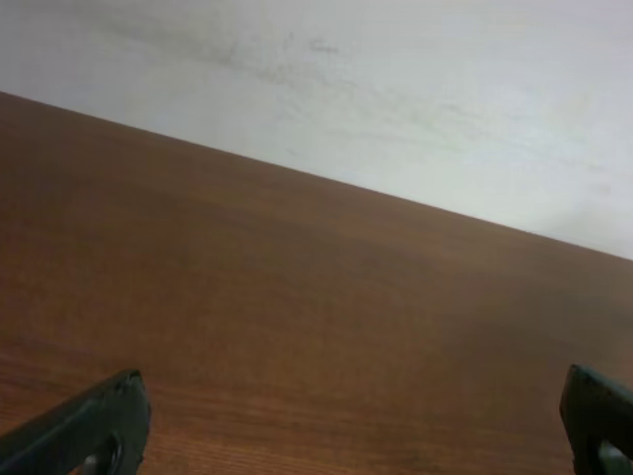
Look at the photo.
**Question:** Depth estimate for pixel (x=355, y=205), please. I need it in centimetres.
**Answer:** about 58.0 cm

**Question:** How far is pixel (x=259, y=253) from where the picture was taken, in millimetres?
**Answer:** about 434 mm

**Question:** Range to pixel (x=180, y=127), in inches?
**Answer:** about 24.3 in

